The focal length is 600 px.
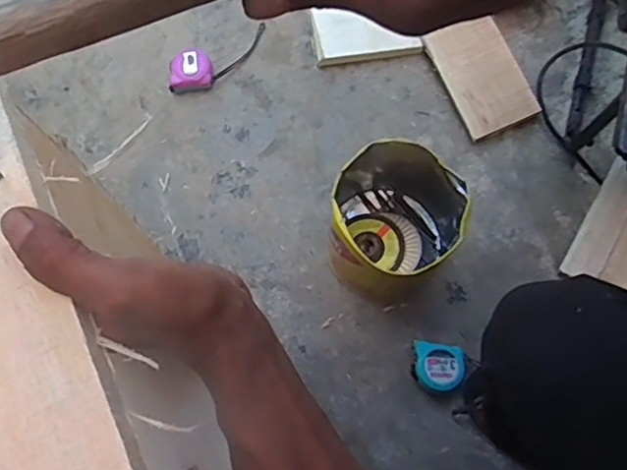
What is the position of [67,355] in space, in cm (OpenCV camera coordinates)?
(-10.8, 5.3, 26.1)

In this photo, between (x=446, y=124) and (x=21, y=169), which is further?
(x=446, y=124)

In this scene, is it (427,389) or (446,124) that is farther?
(446,124)

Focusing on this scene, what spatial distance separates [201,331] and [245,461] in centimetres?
7.4

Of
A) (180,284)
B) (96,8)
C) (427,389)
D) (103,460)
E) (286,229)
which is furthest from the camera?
(286,229)

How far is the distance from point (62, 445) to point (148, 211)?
0.573 meters

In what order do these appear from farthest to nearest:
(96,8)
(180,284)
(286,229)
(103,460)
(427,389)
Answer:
(286,229)
(427,389)
(180,284)
(103,460)
(96,8)

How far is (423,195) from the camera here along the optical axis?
2.528ft

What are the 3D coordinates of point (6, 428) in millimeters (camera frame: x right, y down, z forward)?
(-131, 82, 253)

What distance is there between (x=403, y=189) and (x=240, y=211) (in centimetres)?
21.9

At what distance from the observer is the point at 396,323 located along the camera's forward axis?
0.753 m

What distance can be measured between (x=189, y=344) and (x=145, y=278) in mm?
46

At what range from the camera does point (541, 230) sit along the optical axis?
2.584 feet

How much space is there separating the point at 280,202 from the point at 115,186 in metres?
0.229

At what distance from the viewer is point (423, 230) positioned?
30.19 inches

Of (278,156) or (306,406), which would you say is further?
(278,156)

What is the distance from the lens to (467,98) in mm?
820

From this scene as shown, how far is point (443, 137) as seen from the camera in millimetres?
823

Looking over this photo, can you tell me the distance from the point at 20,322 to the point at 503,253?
0.635 metres

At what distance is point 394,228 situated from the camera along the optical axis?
0.762 m

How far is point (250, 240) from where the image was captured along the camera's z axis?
0.786m

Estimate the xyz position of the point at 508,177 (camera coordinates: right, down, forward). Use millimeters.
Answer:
(262, -78, 808)

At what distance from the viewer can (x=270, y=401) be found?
1.008 ft
